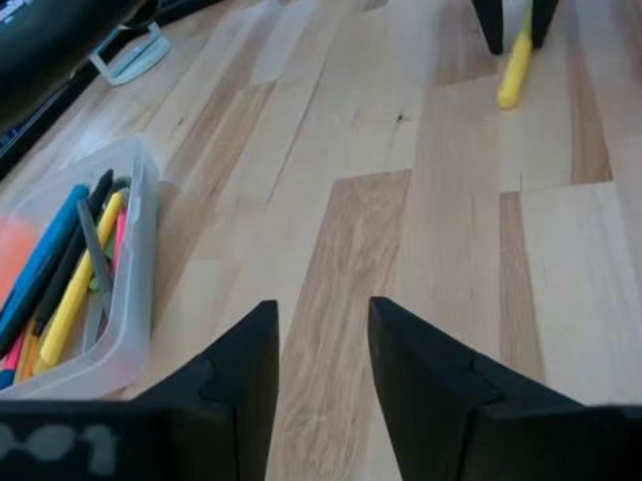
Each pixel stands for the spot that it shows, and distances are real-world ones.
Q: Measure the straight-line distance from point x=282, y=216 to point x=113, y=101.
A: 41.2 centimeters.
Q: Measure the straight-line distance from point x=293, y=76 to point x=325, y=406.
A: 29.6 centimeters.
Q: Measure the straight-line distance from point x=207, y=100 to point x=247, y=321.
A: 38.3 centimeters.
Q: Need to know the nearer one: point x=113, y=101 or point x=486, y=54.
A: Point x=486, y=54.
